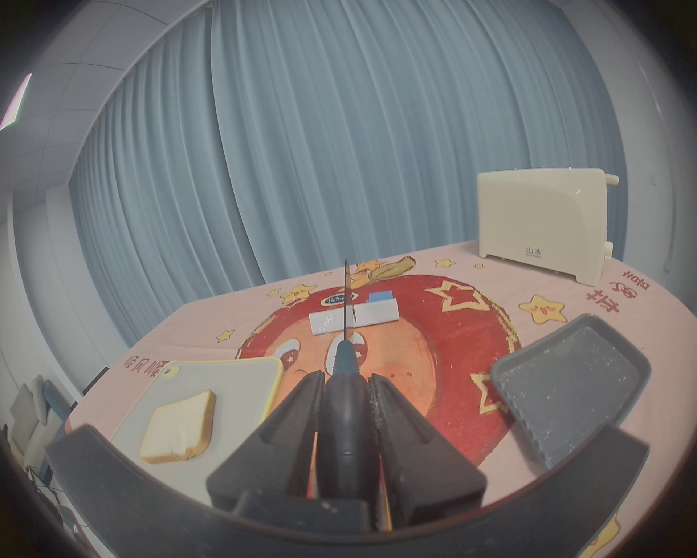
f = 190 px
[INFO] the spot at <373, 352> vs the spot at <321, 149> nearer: The spot at <373, 352>.
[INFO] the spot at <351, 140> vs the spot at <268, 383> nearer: The spot at <268, 383>.
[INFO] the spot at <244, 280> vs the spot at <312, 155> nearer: The spot at <312, 155>.
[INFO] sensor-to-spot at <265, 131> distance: 72.4 centimetres.
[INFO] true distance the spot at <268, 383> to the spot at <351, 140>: 92.4 centimetres.
